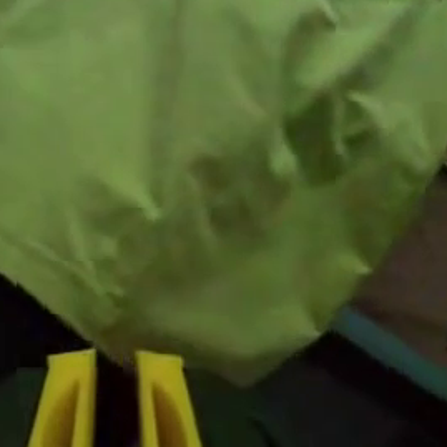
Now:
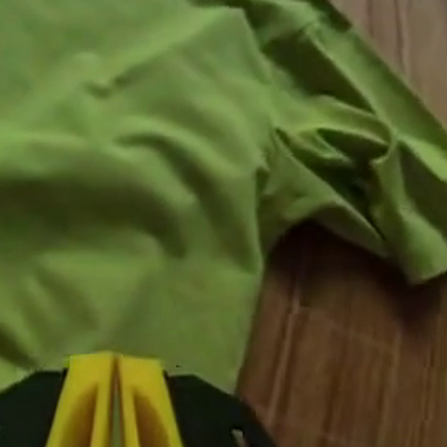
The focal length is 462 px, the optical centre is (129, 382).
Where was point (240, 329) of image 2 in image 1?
out of view
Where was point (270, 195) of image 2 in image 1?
out of view
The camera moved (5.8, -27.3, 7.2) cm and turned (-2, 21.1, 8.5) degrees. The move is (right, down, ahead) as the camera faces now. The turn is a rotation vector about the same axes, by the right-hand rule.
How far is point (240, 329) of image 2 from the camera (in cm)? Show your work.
Same point in image 1: out of view, so can't triangulate
Depth: about 23.5 cm
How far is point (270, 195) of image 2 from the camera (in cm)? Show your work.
Same point in image 1: out of view, so can't triangulate
Depth: about 25.1 cm
